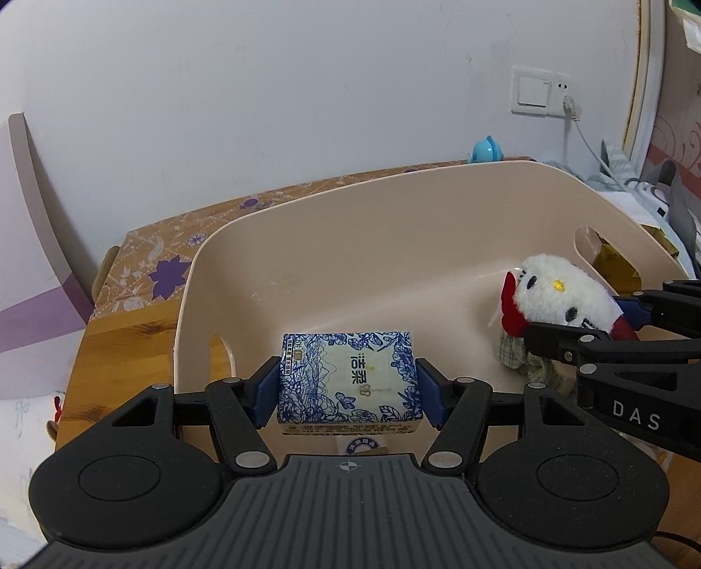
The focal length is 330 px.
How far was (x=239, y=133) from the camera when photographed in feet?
1.344

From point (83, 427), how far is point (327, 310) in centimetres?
27.6

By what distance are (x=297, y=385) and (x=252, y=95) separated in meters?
0.402

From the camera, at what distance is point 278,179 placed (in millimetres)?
474

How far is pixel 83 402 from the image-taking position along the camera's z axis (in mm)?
238

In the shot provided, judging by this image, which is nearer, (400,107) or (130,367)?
(130,367)

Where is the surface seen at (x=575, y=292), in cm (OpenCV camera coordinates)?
(11.5, 0.3, 13.7)

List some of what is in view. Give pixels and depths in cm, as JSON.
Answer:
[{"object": "beige plastic basket", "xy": [394, 245], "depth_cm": 26.1}, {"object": "patterned cloth", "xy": [154, 263], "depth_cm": 38.5}, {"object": "white plush toy", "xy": [565, 293], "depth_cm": 14.0}, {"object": "wooden table", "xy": [123, 355], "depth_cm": 28.0}, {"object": "blue-and-white floral tissue pack", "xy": [351, 381], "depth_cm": 13.4}, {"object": "blue toy", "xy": [486, 151], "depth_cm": 41.3}]

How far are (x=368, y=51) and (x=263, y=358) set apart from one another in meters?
0.407

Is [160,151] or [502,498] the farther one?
[160,151]

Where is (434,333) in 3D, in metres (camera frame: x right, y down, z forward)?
(0.071, 0.039, 0.264)

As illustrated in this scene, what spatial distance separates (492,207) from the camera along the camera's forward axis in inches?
10.34

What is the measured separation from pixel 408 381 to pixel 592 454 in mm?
89

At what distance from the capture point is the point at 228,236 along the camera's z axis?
0.205 metres

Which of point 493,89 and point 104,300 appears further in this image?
point 493,89

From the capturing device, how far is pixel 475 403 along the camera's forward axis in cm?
8.5

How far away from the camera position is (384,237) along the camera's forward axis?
25.3cm

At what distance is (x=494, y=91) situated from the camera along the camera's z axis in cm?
42.9
